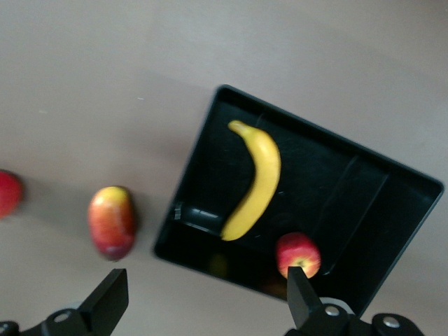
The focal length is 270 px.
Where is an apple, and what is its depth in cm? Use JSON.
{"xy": [296, 250], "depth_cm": 41.2}
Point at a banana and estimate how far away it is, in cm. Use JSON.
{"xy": [262, 147], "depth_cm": 39.1}
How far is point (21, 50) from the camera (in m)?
0.377
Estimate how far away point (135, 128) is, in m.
0.412
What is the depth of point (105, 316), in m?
0.122
